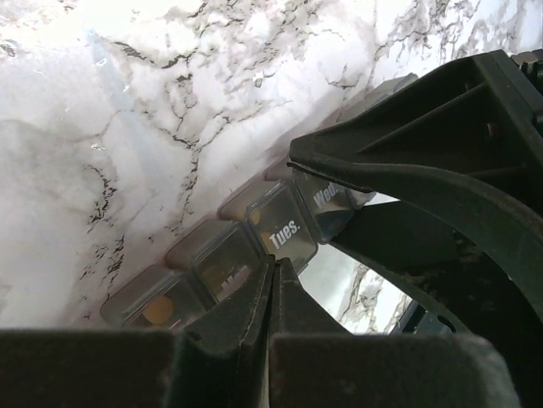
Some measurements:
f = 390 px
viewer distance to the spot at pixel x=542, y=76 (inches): 4.7
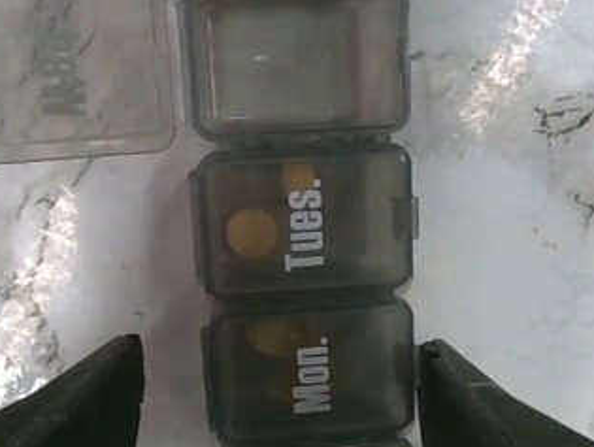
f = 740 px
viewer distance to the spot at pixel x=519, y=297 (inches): 6.4
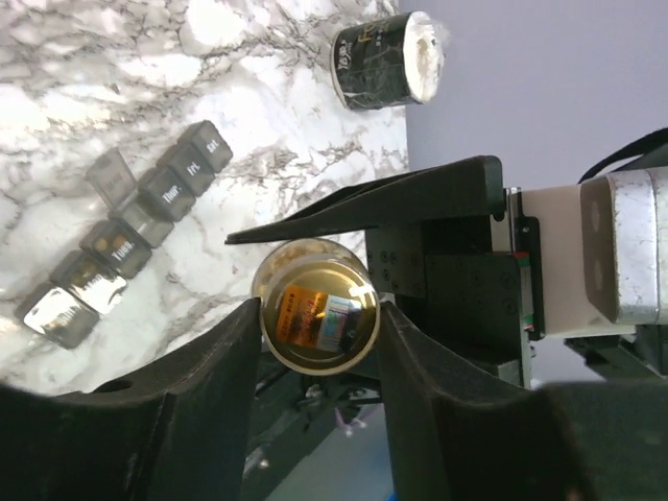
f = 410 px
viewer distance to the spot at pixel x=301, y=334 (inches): 5.3
